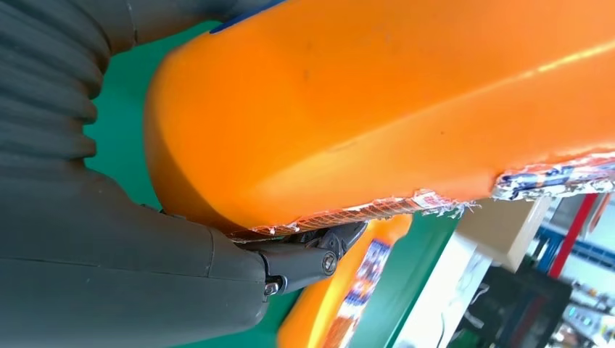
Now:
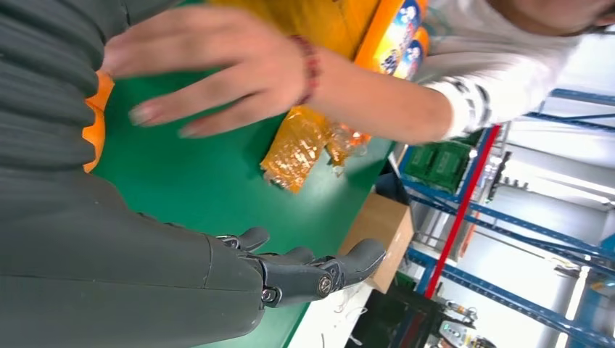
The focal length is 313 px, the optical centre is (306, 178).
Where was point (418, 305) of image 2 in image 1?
[539, 285]
